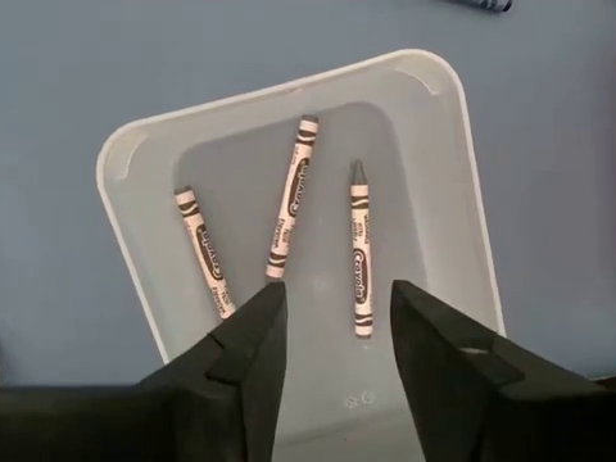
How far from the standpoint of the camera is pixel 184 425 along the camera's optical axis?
0.037 metres

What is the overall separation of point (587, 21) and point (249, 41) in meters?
0.164

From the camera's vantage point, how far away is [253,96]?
0.196m

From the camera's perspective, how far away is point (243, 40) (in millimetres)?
194

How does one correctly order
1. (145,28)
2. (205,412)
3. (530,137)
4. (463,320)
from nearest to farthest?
(205,412), (463,320), (145,28), (530,137)

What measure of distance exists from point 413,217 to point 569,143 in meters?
0.088

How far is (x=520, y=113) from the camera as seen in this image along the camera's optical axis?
209mm

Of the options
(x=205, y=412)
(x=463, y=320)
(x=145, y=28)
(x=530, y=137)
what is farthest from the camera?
(x=530, y=137)

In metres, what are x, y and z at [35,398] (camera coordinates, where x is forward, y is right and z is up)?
(0.035, -0.023, -0.014)

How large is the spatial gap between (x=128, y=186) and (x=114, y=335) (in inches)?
3.14

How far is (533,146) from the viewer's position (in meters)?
0.212

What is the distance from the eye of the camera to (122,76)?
194mm

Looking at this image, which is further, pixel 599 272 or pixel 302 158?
pixel 599 272

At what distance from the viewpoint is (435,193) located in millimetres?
214

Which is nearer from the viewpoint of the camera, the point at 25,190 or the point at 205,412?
the point at 205,412

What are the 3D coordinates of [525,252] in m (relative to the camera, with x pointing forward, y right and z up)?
(0.223, 0.116, -0.011)

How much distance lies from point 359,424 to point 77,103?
0.729ft

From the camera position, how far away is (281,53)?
0.643 ft

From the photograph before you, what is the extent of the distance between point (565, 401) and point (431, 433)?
0.045m

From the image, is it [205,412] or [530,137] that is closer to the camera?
[205,412]

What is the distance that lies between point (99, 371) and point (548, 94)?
274mm

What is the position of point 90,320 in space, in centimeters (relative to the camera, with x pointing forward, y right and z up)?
(21.6, -11.4, -4.7)

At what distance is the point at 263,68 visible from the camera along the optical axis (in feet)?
0.646
